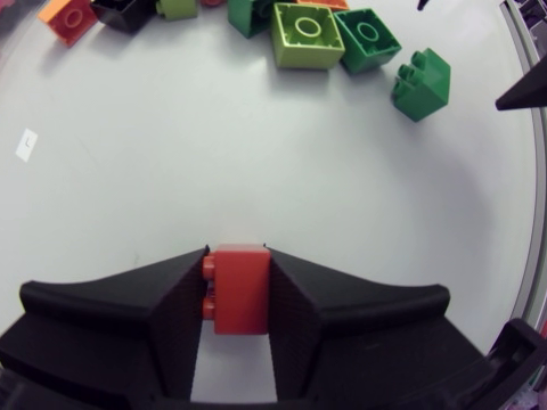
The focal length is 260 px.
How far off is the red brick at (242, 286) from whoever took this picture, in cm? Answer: It's about 8.5 cm away.
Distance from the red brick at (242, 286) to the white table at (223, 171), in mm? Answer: That's roughly 56 mm.
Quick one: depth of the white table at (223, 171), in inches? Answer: 4.6 in, roughly.
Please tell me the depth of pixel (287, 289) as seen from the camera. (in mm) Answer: Its depth is about 68 mm.
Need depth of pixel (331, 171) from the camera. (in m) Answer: 0.126 m.
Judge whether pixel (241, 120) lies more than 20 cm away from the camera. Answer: No
